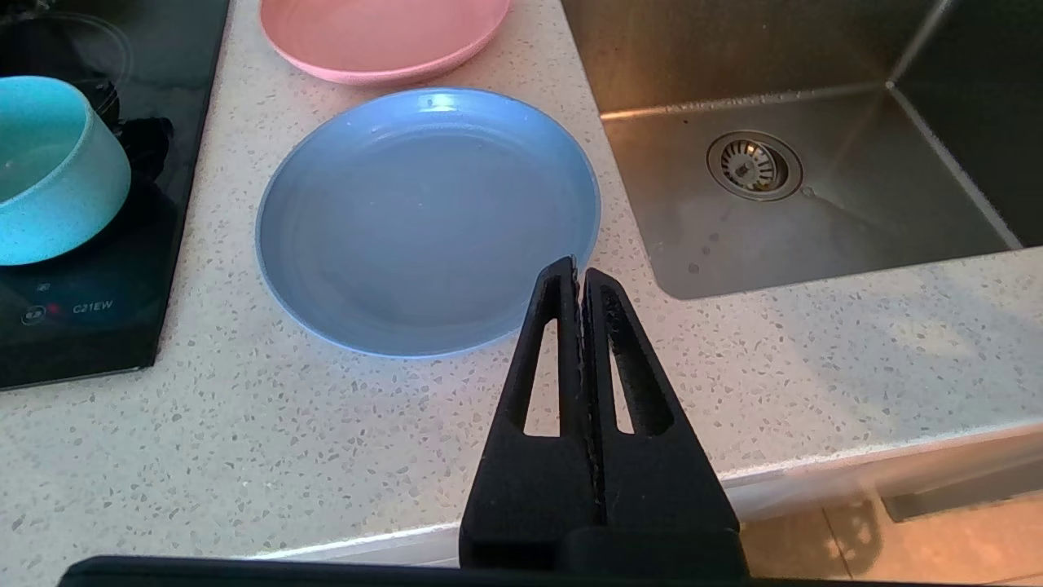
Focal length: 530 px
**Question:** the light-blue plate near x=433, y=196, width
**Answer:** 7.4 inches.

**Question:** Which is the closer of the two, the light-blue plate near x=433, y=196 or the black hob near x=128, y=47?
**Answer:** The light-blue plate.

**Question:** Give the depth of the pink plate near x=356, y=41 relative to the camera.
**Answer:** 16.3 inches.

